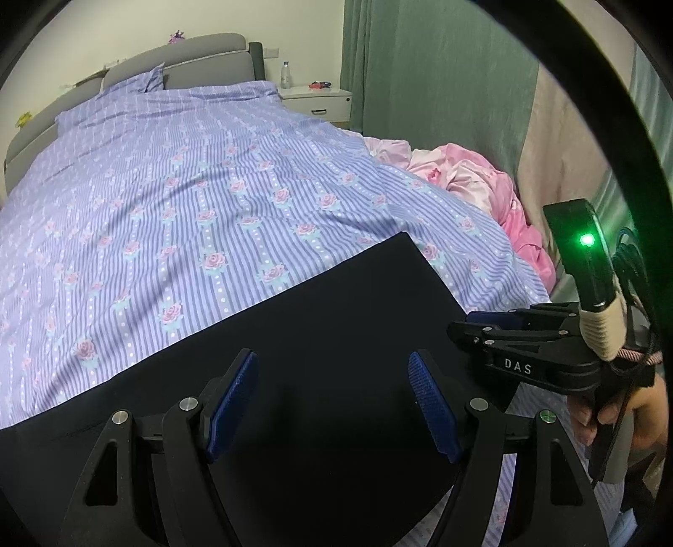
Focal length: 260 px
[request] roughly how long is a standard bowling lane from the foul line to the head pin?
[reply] it's about 60 feet, or roughly 18.3 metres.
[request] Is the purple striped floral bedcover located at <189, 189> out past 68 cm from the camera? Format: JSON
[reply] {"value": false}
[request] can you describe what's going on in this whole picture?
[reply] it's a bedroom with a bed covered in a purple and white striped, floral sheet, and a big piece of black fabric lies on it near the camera. two open gripper jaws with blue pads show at the bottom, and a hand on the right holds another black device with a green light. behind the bed there's a grey headboard, a white nightstand and some curtains.
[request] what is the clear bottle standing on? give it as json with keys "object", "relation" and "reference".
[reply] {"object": "clear bottle", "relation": "on", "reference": "white nightstand"}
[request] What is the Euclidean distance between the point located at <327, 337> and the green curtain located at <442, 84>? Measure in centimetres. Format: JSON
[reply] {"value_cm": 117.7}
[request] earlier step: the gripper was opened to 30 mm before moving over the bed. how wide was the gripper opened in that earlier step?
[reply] it was opened to 30 mm.
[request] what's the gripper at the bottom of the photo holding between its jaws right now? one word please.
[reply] nothing
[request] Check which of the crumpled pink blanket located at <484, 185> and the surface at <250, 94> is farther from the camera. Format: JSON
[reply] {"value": "surface at <250, 94>"}
